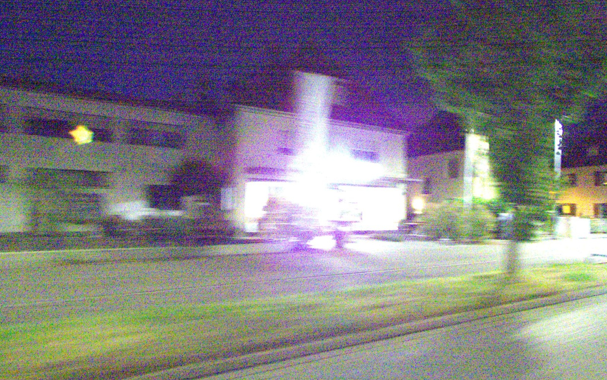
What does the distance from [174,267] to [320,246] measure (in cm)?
510

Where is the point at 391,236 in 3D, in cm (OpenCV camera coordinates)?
(392, 197, 1597)

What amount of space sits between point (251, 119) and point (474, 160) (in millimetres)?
10595

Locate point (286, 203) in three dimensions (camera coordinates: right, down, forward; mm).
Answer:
(-537, 433, 11800)

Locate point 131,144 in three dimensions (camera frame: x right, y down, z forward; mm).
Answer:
(-8291, -2093, 18333)

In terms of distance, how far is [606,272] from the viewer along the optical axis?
24.8ft

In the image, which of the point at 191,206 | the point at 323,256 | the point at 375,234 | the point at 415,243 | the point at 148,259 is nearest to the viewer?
the point at 148,259

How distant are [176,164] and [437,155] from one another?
18.7 m

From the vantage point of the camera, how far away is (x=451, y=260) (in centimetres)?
956

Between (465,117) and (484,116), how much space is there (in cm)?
65

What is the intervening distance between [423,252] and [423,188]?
62.3 feet

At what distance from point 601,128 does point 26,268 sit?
4530 cm

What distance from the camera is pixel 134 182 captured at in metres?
18.3

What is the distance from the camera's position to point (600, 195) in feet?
109

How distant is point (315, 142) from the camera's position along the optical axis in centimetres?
1339

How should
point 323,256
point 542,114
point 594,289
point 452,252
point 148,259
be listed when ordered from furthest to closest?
1. point 452,252
2. point 323,256
3. point 148,259
4. point 542,114
5. point 594,289

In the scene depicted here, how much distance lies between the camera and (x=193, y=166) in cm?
1688

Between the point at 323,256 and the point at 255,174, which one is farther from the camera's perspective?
the point at 255,174

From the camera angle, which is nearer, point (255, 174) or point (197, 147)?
point (255, 174)

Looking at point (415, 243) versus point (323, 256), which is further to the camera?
point (415, 243)

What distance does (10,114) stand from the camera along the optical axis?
53.6ft

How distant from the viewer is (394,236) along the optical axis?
1595cm

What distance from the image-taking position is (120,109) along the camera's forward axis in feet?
59.6
